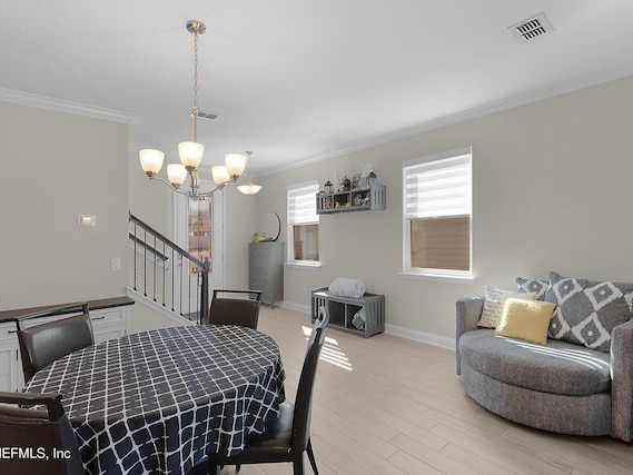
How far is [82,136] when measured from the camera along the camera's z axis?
3.51 metres

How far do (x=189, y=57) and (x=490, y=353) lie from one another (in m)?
3.19

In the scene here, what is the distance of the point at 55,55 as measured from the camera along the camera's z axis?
2.51m

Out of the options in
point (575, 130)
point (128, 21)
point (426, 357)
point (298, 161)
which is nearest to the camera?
point (128, 21)

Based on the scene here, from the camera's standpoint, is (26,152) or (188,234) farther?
(188,234)

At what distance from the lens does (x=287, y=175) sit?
6.57m

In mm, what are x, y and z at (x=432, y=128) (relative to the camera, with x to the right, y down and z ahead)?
(1396, -1322, 4325)

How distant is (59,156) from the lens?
3.37m

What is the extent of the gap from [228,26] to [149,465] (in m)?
2.41

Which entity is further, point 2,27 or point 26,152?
point 26,152

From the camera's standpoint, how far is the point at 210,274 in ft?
21.9

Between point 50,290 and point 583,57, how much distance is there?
5.04m

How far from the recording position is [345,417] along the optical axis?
2678mm

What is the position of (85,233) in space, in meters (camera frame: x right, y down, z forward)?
(-2.37, -0.05, 3.52)

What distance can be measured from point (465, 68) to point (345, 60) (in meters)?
1.00

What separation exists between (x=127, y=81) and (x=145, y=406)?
277 centimetres

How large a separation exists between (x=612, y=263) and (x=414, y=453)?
239cm

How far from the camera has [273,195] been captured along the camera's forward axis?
6.94m

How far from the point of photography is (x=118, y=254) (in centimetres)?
374

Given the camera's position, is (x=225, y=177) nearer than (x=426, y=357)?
Yes

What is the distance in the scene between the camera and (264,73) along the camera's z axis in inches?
115

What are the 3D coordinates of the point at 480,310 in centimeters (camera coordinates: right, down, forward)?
(154, 69, 338)

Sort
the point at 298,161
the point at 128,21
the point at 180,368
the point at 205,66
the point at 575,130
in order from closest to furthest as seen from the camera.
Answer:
the point at 180,368
the point at 128,21
the point at 205,66
the point at 575,130
the point at 298,161
